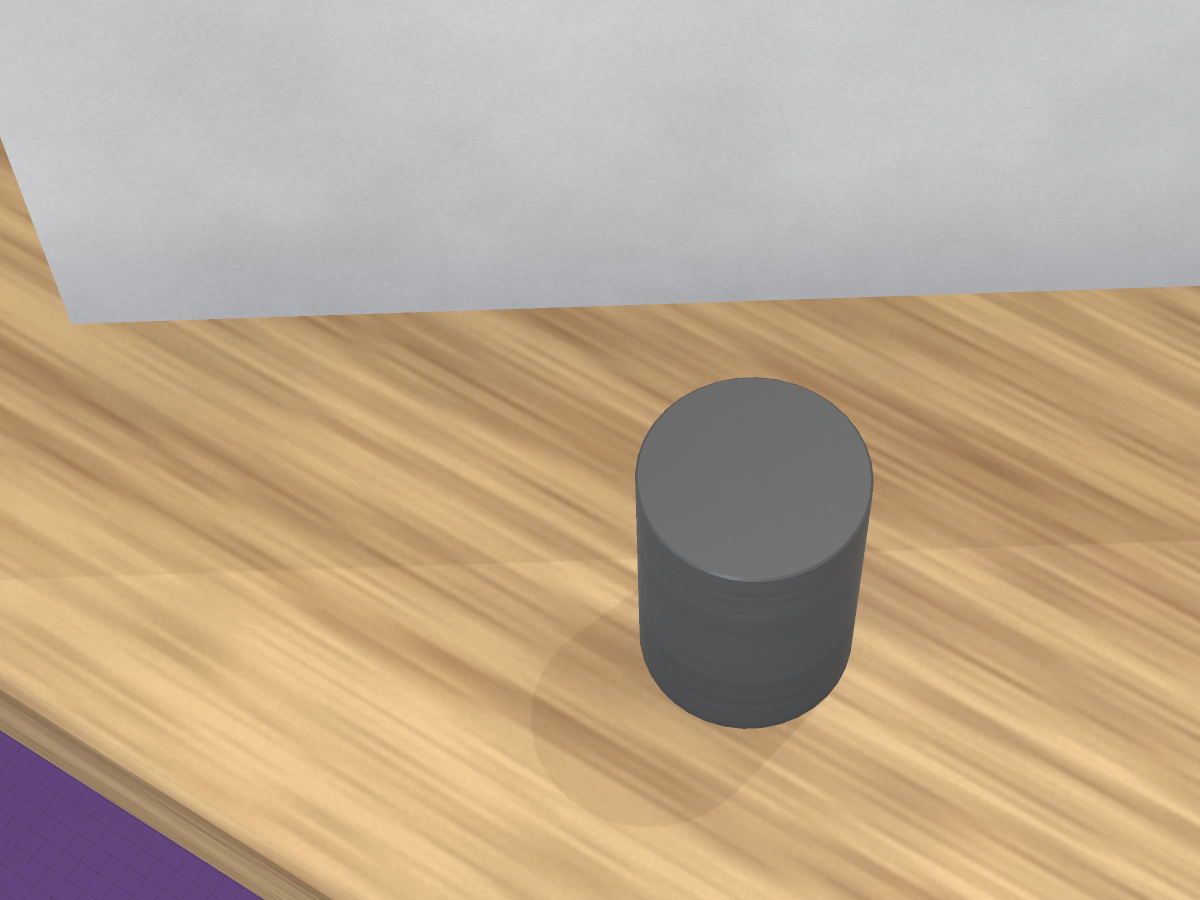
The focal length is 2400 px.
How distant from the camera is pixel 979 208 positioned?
415 mm

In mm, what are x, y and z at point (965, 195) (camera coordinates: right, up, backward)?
(63, 44, -412)

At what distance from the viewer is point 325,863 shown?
383 mm

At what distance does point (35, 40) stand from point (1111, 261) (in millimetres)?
190

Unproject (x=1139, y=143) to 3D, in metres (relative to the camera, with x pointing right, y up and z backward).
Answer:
(0.090, 0.051, -0.401)

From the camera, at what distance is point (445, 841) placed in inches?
15.13

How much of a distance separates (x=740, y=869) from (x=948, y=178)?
0.12 m

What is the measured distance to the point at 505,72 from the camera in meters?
0.38

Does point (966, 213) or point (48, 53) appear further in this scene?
point (966, 213)

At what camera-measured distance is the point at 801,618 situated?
362 millimetres

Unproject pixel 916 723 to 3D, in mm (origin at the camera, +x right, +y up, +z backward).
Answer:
(52, -45, -393)

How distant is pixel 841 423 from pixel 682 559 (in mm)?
33

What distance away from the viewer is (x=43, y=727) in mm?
406

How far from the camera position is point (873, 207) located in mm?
414

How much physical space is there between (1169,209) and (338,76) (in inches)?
5.74

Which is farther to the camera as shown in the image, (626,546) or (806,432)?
(626,546)

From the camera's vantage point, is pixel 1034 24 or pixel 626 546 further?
pixel 626 546

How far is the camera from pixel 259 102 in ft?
1.27

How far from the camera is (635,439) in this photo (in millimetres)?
423

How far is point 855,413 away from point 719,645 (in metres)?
0.07

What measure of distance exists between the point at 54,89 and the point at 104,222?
0.04 meters
